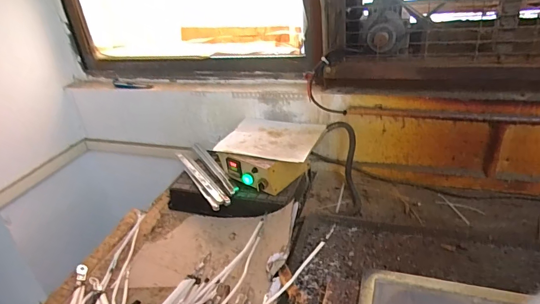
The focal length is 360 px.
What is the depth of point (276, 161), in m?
0.931
